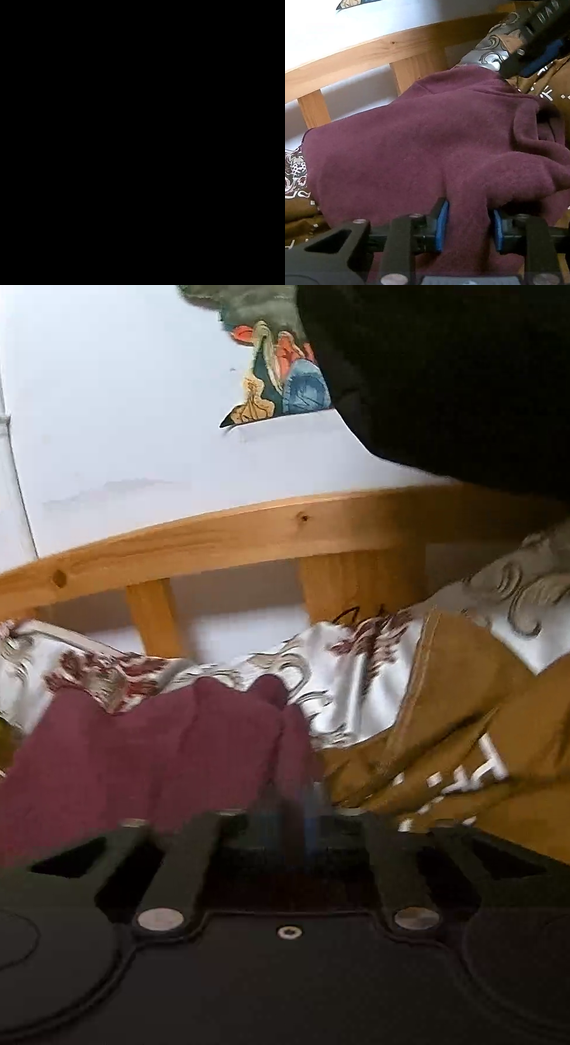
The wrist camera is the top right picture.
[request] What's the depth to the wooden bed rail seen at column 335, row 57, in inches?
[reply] 17.0
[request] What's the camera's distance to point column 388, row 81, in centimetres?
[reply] 51.8
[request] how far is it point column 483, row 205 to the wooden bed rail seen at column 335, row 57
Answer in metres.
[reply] 0.401
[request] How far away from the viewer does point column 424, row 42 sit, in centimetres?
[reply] 49.6
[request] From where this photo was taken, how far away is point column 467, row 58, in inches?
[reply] 18.3
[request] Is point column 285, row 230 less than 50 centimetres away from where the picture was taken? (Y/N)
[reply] Y
